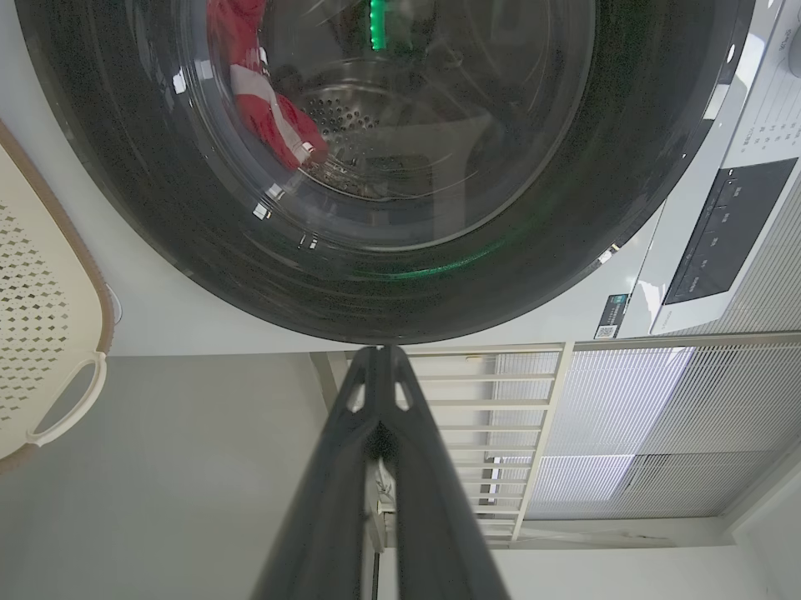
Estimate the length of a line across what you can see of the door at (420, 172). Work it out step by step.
Physical size ≈ 47.3 cm
Endpoints: (88, 172), (683, 172)
Size in pixels = 683 − 88 = 595 px
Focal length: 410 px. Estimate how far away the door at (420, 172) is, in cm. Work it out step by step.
Depth = focal length × physical size ÷ size in pixels = 410 × 47.3 ÷ 595 = 32.6 cm
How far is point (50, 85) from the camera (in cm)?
29.2
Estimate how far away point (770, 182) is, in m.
0.36
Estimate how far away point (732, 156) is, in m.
0.34
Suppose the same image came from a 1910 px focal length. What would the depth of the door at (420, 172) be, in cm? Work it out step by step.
Depth = focal length × physical size ÷ size in pixels = 1910 × 47.3 ÷ 595 = 151.8 cm
